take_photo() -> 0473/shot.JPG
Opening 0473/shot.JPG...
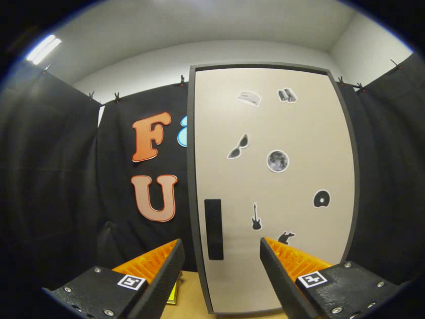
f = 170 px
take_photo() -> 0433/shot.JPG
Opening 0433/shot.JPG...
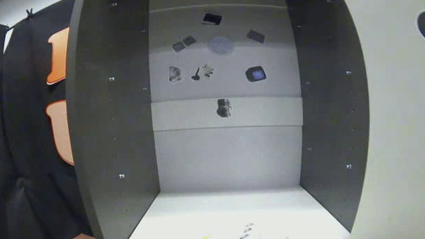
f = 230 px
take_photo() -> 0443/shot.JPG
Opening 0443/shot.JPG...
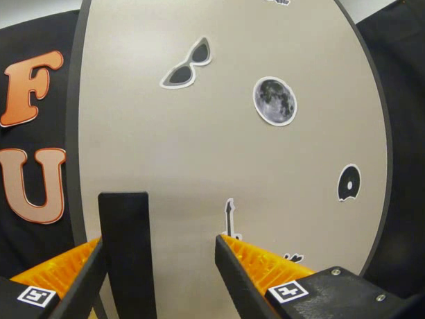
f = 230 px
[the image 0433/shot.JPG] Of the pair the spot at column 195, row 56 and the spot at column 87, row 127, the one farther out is the spot at column 195, row 56.
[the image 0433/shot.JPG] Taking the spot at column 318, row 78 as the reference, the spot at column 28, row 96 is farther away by 305 millimetres.
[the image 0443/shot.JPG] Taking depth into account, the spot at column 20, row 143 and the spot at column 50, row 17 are 602 millimetres apart.
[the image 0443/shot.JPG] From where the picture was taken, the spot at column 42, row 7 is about 558 millimetres away.
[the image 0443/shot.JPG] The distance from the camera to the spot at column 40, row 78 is 554 millimetres.
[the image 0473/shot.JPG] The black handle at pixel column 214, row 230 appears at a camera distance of 297 millimetres.
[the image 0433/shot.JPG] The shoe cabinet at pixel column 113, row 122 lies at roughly 308 millimetres from the camera.
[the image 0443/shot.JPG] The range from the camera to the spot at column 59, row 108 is 573 millimetres.
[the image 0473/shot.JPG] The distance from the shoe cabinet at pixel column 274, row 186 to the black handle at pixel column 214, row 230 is 152 millimetres.
